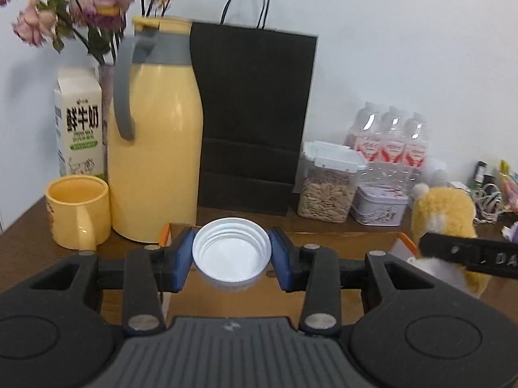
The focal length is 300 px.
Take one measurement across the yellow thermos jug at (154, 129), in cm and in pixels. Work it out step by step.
Physical size ≈ 13.1 cm
Endpoints: (108, 129), (202, 131)
Size in the image = √((202 − 108)² + (131 − 129)²) = 94 px
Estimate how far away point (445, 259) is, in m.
0.172
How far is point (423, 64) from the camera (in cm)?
56.8
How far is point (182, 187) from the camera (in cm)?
41.9
